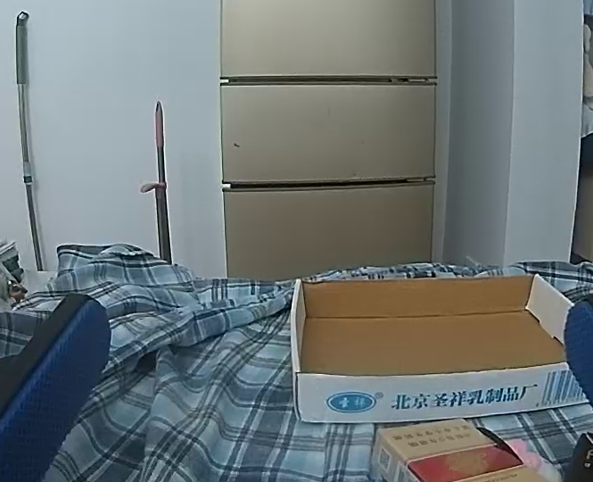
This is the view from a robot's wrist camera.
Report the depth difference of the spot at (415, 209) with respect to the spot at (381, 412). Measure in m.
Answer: About 0.996 metres
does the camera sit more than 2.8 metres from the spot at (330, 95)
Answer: No
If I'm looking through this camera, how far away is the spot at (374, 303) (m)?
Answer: About 0.528 metres
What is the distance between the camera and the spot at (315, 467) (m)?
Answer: About 0.323 metres
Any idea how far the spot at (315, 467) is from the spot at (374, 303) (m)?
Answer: About 0.230 metres
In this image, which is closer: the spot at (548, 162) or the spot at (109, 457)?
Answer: The spot at (109, 457)
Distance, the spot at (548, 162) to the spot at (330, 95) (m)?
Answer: About 0.685 metres
